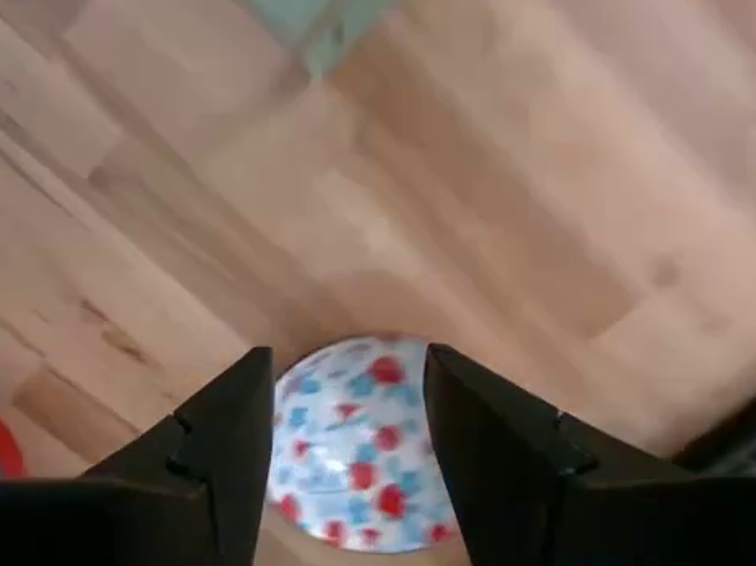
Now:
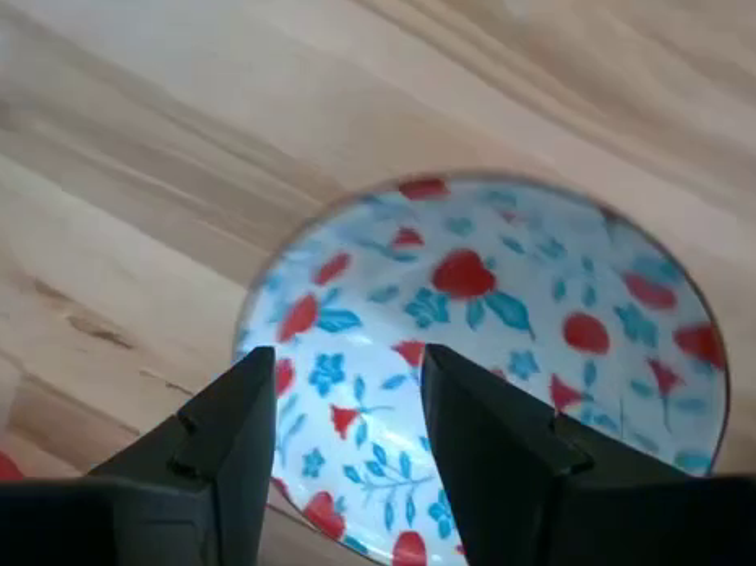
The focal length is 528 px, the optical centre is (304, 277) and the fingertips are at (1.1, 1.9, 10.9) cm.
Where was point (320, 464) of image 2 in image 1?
[286, 476]
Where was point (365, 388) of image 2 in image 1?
[317, 429]
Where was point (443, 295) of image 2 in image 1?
[372, 379]
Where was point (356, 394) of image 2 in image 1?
[310, 433]
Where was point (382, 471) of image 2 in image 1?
[321, 483]
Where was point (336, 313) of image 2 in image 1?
[310, 382]
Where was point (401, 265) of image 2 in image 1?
[354, 360]
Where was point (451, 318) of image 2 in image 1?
[373, 394]
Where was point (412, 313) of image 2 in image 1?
[352, 387]
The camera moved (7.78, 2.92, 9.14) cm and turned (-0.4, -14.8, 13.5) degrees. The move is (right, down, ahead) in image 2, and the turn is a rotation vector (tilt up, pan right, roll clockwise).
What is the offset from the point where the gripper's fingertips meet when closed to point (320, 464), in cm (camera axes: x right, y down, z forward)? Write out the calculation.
In image 1: (286, 476)
Lens distortion: small
Corrected for the turn = (286, 476) rotated by (0.4, 14.8, -13.5) degrees = (472, 461)
Shift in x = 472 − 320 = 152 px
Pixels from centre = 472 − 304 = 168 px
Depth = (focal length × move right − pixels from centre × move ahead) ÷ shift = (528 × 7.78 − 168 × 9.14) ÷ 152 = (4107.84 − 1535.52) ÷ 152 = 2572.32 ÷ 152 = 16.9 cm
Right of the camera = (x − centre x) × depth ÷ focal length = (320 − 304) × 16.9 ÷ 528 = 0.5 cm
Down from the camera = (y − centre y) × depth ÷ focal length = (464 − 277) × 16.9 ÷ 528 = 6.0 cm
Offset = (right, down, depth) − fingertips = (0.5, 6.0, 16.9) − (1.1, 1.9, 10.9) = (-0.6, 4.1, 6.0) cm
Would the fingertips close on that exact spot? no
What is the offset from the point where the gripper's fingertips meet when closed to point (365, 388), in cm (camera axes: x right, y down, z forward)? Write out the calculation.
In image 1: (317, 429)
Lens distortion: small
Corrected for the turn = (317, 429) rotated by (0.4, 14.8, -13.5) degrees = (493, 408)
Shift in x = 493 − 365 = 128 px
Pixels from centre = 493 − 304 = 189 px
Depth = (focal length × move right − pixels from centre × move ahead) ÷ shift = (528 × 7.78 − 189 × 9.14) ÷ 128 = (4107.84 − 1727.46) ÷ 128 = 2380.38 ÷ 128 = 18.6 cm
Right of the camera = (x − centre x) × depth ÷ focal length = (365 − 304) × 18.6 ÷ 528 = 2.1 cm
Down from the camera = (y − centre y) × depth ÷ focal length = (388 − 277) × 18.6 ÷ 528 = 3.9 cm
Offset = (right, down, depth) − fingertips = (2.1, 3.9, 18.6) − (1.1, 1.9, 10.9) = (1.0, 2.0, 7.7) cm
Would the fingertips close on that exact spot? no
